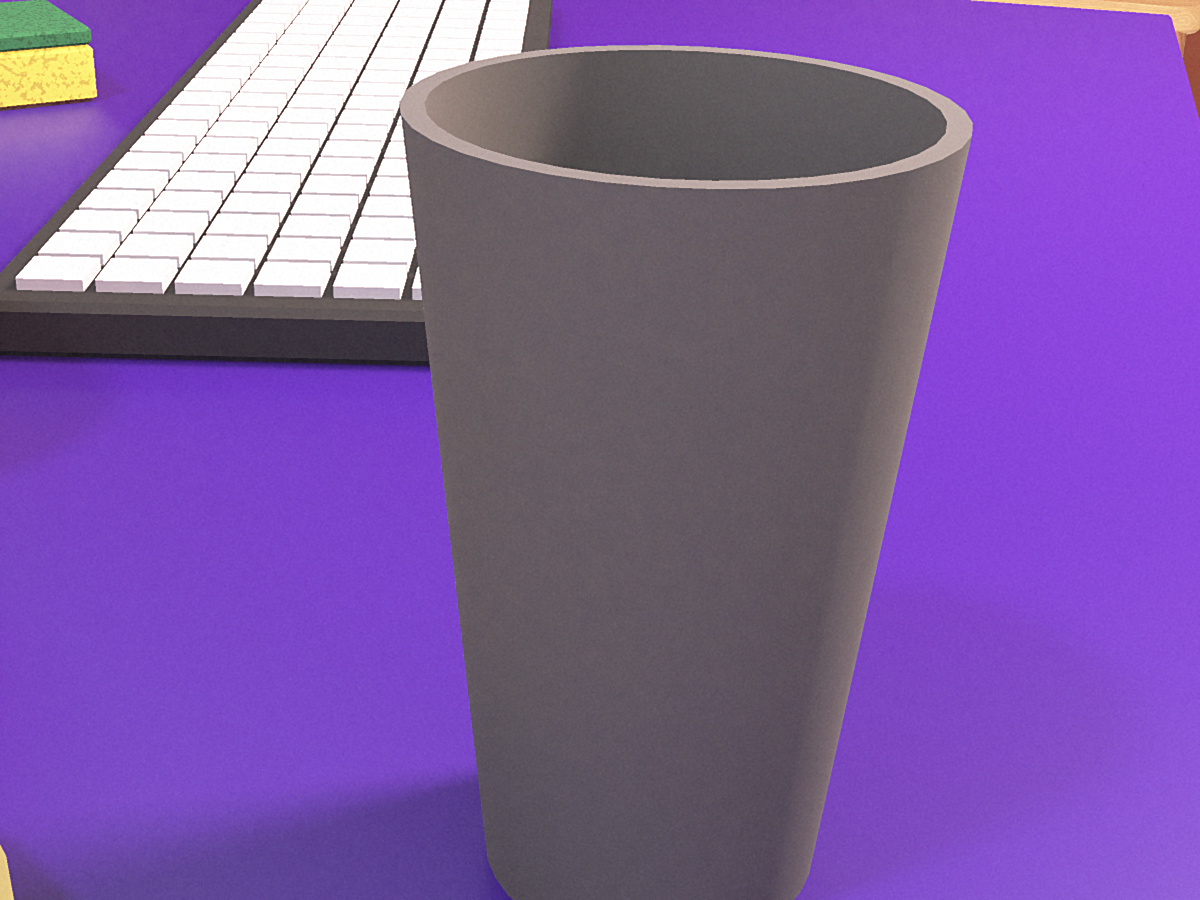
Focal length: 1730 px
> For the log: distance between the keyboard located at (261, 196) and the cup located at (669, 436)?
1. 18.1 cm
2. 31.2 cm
2
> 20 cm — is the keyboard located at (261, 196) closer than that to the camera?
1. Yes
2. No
2
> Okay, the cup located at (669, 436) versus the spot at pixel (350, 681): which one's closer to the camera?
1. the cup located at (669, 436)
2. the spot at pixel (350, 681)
1
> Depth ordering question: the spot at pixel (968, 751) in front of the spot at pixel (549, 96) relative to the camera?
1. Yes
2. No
2
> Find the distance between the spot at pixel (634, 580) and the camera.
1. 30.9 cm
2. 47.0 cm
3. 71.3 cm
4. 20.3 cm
4
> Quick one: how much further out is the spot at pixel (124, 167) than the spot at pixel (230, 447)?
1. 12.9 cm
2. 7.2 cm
1
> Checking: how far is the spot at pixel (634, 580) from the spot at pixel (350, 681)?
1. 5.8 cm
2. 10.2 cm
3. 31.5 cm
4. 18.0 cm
2
